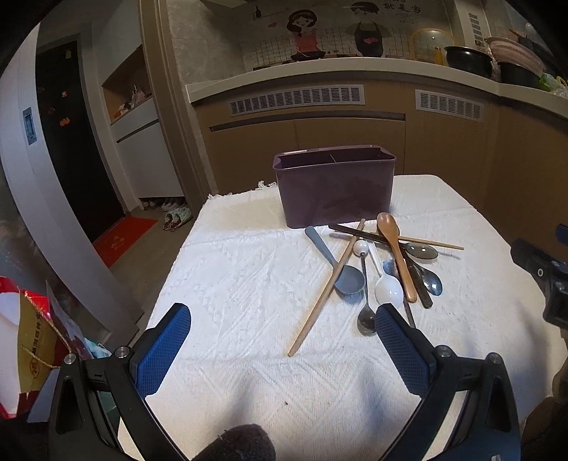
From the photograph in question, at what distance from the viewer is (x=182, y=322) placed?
9.6 centimetres

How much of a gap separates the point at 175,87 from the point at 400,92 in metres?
0.968

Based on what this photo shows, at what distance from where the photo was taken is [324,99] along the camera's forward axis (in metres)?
0.698

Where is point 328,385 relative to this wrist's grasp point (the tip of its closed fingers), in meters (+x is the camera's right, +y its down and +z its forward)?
(0.042, 0.098, 0.036)

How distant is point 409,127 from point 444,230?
563 millimetres

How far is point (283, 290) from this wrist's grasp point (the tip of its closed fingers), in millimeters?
138

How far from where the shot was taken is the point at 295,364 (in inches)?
7.45

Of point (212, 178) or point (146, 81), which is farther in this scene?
point (146, 81)

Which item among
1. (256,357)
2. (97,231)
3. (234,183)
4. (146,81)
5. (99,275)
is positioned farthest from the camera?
(97,231)

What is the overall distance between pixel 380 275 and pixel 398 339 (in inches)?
7.49

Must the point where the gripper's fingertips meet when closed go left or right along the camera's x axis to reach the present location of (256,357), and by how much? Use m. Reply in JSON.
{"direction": "left", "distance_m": 0.027}

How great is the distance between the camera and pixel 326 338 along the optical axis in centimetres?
20.7

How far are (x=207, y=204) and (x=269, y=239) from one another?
0.771 feet

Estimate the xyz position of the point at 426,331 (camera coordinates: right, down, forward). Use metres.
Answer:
(0.154, 0.096, 0.184)

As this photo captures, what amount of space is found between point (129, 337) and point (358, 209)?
1048mm

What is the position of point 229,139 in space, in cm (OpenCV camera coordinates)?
(-26.0, -49.8, 96.5)

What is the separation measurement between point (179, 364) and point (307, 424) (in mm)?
151

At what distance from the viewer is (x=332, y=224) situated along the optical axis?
33.1 cm

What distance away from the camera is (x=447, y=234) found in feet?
0.949

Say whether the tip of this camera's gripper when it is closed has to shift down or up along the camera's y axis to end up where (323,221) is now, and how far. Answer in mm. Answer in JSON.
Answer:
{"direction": "up", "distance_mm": 67}

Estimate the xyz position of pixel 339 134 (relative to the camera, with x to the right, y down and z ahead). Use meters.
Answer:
(0.221, -0.420, 0.771)

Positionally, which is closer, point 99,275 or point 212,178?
point 99,275

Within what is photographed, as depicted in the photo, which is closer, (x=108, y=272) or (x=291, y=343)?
(x=291, y=343)

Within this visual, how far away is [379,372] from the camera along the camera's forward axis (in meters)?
0.165

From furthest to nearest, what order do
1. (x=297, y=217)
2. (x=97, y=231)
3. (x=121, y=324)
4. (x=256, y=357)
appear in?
(x=97, y=231) → (x=121, y=324) → (x=297, y=217) → (x=256, y=357)

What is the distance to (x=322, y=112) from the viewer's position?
29.02 inches

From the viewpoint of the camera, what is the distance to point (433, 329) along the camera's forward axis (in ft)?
0.598
